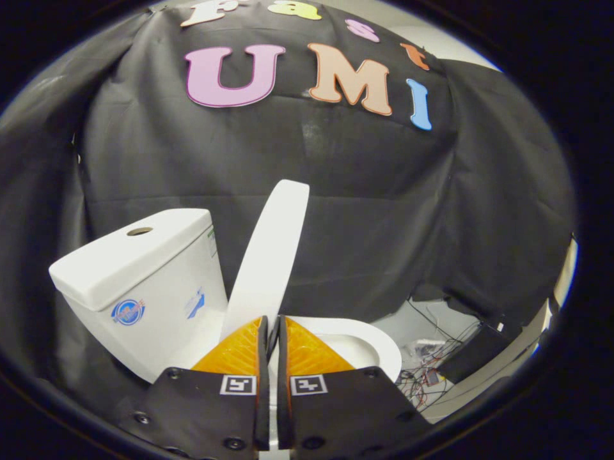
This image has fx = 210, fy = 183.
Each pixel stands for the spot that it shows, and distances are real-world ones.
The vector from point x=318, y=235 to point x=156, y=236 has a length of fifty-five centimetres.
Along the camera's viewing axis, point x=120, y=320 is fourteen centimetres out.
For point x=368, y=117 versus point x=355, y=254, the deeper object is point x=355, y=254.
Point x=132, y=365 lies at roughly fourteen centimetres from the camera.
